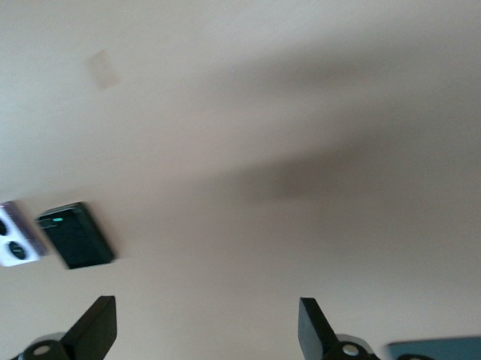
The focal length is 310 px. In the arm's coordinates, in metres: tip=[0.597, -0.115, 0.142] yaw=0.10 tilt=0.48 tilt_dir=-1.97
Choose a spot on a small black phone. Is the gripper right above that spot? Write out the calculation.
Small black phone: at (75, 235)
Spot straight below the gripper: (255, 176)
Error right in the image ~ -0.216 m
Error up in the image ~ -0.096 m
Image right, in the arm's axes = (cos(yaw), sin(yaw)) = (cos(0.10), sin(0.10)) = (0.995, 0.100)
Image up, in the arm's axes = (-sin(yaw), cos(yaw)) = (-0.100, 0.995)
Move = error right * image right + error up * image up = -0.216 * (0.995, 0.100) + (-0.096) * (-0.100, 0.995) = (-0.205, -0.117) m
Goal = tip + move = (0.597, -0.115) + (-0.205, -0.117) = (0.392, -0.232) m
Length of the move = sqrt((-0.205)**2 + (-0.117)**2) = 0.236 m
Lined up (within 0.02 m)? 0.236 >= 0.02, so no
